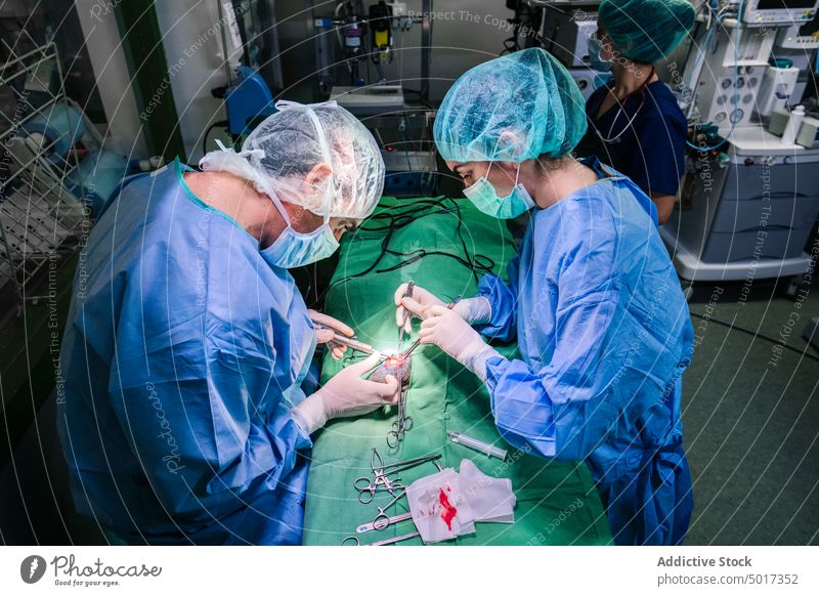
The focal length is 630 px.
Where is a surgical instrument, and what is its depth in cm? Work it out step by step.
Position in the image: (381, 541)
Edge pixels: (341, 543), (420, 535)
Apparent size = sqrt((420 - 341)^2 + (543 - 535)^2) = 79 px
Actual size ≈ 13.6 cm
Depth = focal length * actual size / apparent size = 630 * 13.6 / 79 = 108.5 cm
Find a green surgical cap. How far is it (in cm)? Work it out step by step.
Position in the image: (511, 111)
Edge pixels: (433, 128), (582, 95)
Apparent size = sqrt((582 - 433)^2 + (128 - 95)^2) = 153 px
Actual size ≈ 27.8 cm
Depth = focal length * actual size / apparent size = 630 * 27.8 / 153 = 114.5 cm
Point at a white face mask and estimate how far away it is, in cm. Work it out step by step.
Position in the image: (299, 244)
Edge pixels: (261, 251), (338, 242)
Apparent size = sqrt((338 - 261)^2 + (251 - 242)^2) = 78 px
Actual size ≈ 14.5 cm
Depth = focal length * actual size / apparent size = 630 * 14.5 / 78 = 117.1 cm
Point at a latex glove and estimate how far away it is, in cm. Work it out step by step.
Position in the image: (346, 396)
Edge pixels: (295, 418), (392, 376)
Apparent size = sqrt((392 - 295)^2 + (418 - 376)^2) = 106 px
Actual size ≈ 21.1 cm
Depth = focal length * actual size / apparent size = 630 * 21.1 / 106 = 125.4 cm
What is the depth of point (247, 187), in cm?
112.3
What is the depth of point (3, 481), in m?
1.14
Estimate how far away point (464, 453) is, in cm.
120.0
